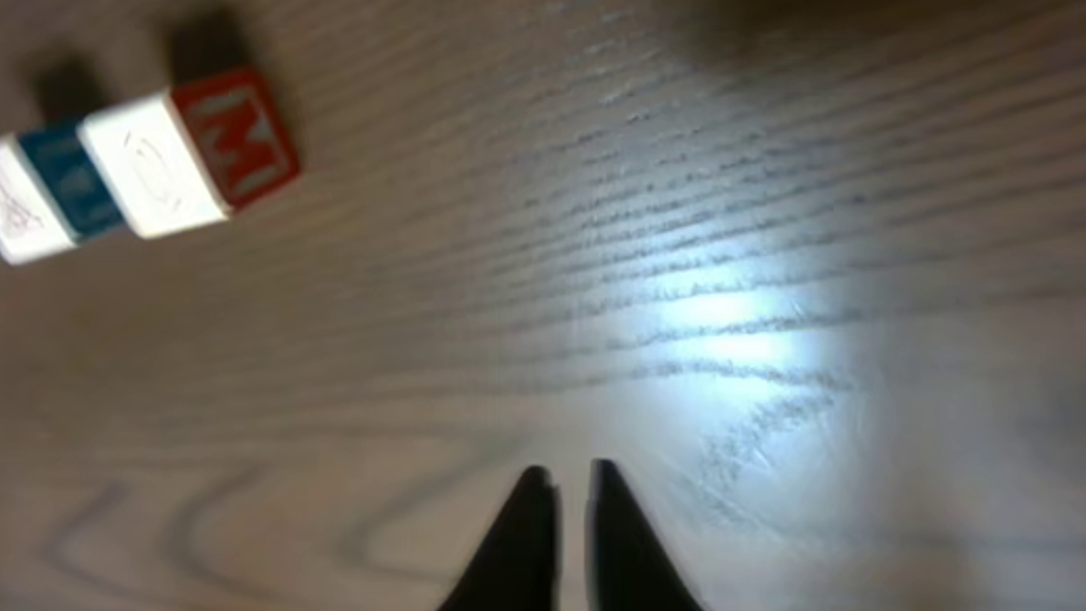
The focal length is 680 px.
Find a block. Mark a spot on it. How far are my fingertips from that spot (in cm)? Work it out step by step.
Where the fingertips would meet: at (557, 520), depth: about 9.5 cm
Block: at (190, 148), depth: about 14.9 cm
Ahead = object depth - fingertip depth = 14.9 - 9.5 = 5.4 cm
Right of the fingertips: about -8.1 cm
Down from the fingertips: about -6.2 cm
Total distance = sqrt(ahead^2 + right^2 + down^2) = sqrt(5.4^2 + (-8.1)^2 + (-6.2)^2) = 11.5 cm
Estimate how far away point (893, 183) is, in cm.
13.7
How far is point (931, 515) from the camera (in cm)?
16.9
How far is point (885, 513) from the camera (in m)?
0.173
